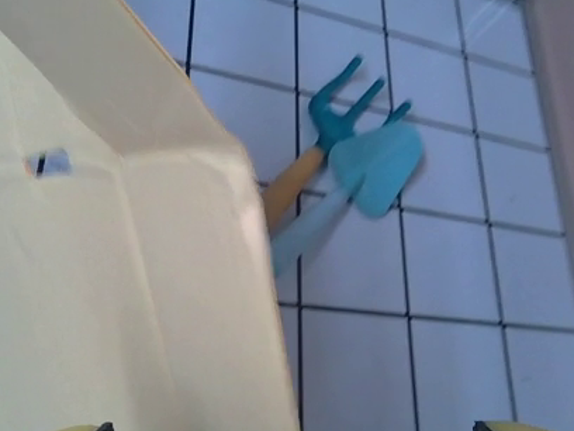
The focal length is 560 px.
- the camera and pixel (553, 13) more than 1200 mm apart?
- no
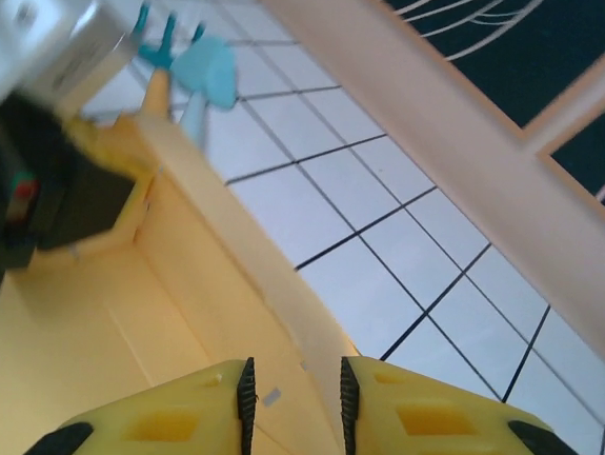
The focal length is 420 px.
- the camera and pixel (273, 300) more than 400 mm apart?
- no
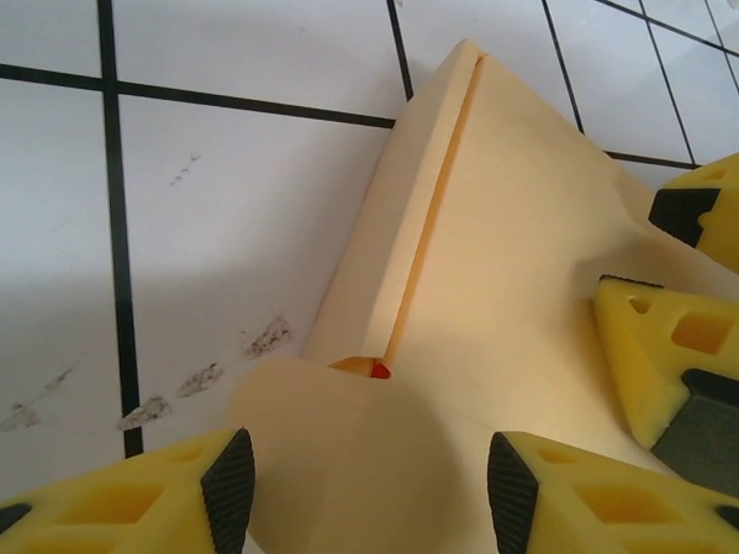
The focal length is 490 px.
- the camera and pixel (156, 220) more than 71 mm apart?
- yes
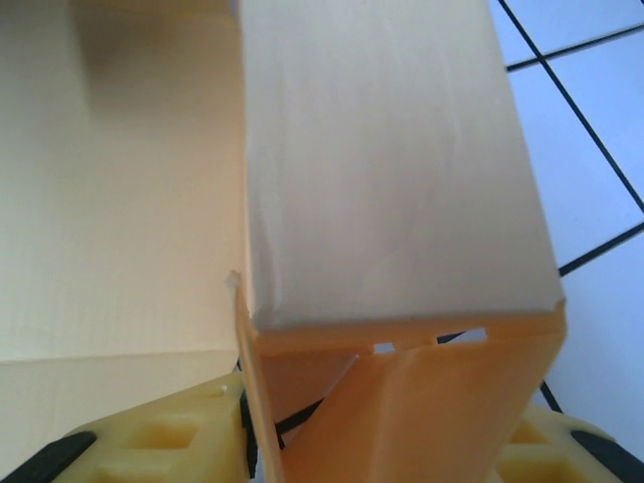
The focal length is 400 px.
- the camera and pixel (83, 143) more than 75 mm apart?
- yes
